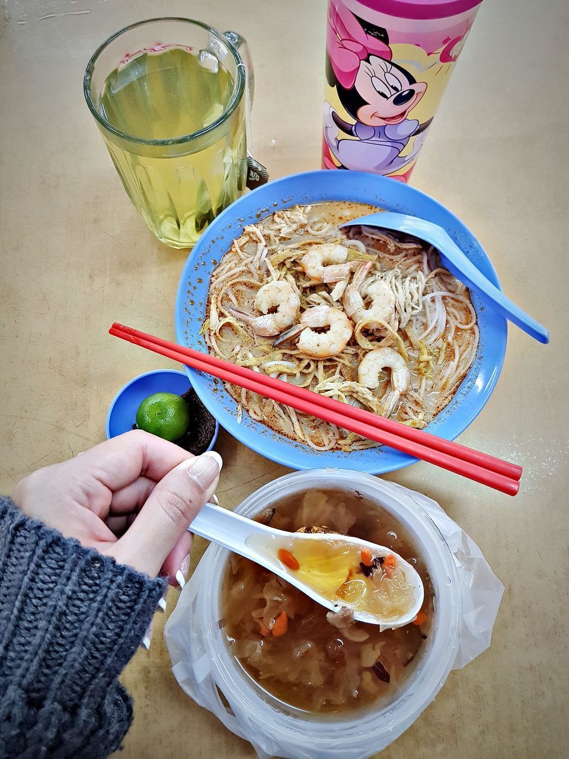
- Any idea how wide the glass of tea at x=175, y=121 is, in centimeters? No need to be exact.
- Approx. 9 cm.
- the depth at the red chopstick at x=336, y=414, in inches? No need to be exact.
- Approx. 16 in.
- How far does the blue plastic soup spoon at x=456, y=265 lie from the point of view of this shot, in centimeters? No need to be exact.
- Approx. 43 cm.
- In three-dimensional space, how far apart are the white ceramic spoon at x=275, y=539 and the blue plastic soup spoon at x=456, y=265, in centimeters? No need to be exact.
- Approx. 20 cm.
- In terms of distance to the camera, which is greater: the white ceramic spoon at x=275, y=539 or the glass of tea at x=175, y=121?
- The glass of tea.
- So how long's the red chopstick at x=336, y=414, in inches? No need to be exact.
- Approx. 10 in.
